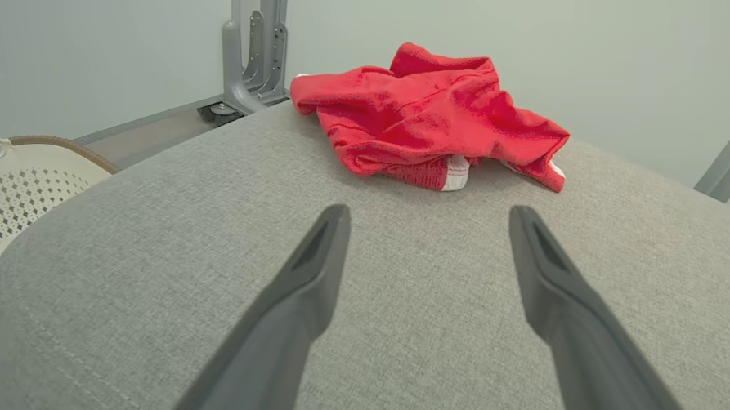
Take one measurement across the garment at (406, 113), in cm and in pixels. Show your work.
Actual size: about 23.4 cm
Endpoints: (290, 92), (565, 142)
Size in the image = sqrt((565 - 290)^2 + (142 - 92)^2) = 280 px
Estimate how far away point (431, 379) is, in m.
0.190
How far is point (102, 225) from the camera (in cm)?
20.7
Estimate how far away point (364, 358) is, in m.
0.189
